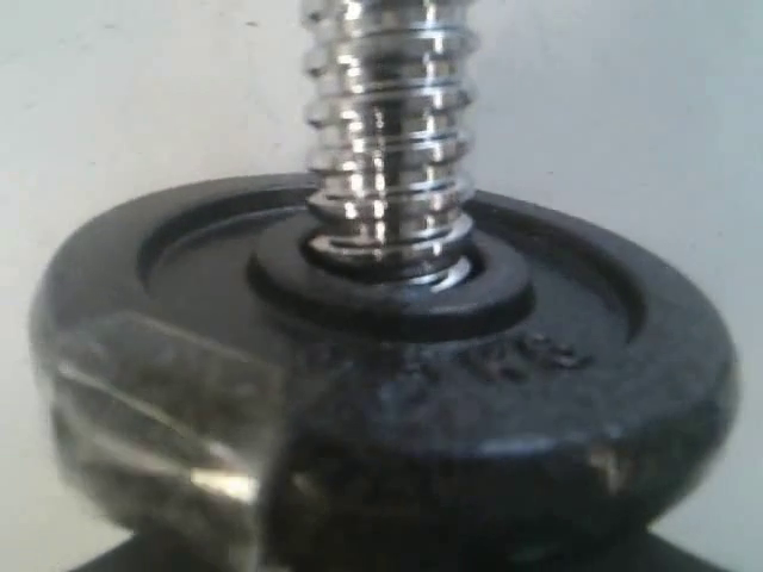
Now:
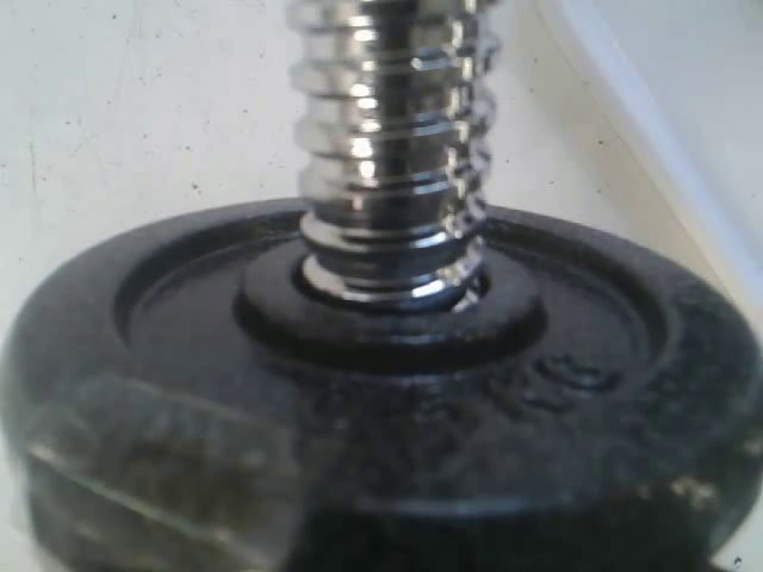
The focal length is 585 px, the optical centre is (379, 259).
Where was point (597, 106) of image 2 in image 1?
out of view
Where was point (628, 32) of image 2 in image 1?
out of view
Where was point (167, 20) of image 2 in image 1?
[499, 54]
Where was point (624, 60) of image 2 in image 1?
out of view
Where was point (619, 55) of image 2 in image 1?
out of view
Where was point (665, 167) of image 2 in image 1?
out of view
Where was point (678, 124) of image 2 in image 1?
out of view
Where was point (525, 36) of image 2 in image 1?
out of view
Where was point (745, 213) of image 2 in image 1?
out of view
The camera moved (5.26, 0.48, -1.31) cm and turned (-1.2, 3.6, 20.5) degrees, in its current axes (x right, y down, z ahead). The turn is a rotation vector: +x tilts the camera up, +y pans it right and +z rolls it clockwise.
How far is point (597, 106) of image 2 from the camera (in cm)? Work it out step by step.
Same point in image 1: out of view, so can't triangulate
Depth by eye ≈ 19.6 cm
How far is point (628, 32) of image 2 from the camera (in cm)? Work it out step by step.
Same point in image 1: out of view, so can't triangulate
Depth by eye ≈ 19.3 cm
